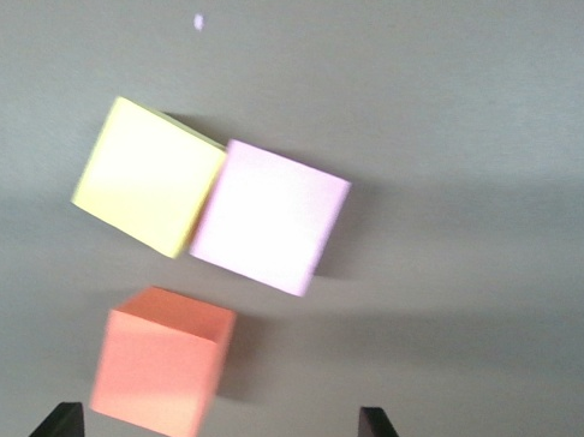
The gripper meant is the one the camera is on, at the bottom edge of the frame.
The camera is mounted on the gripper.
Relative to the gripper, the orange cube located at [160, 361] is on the left.
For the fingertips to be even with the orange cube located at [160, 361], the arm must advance 3.4 in.
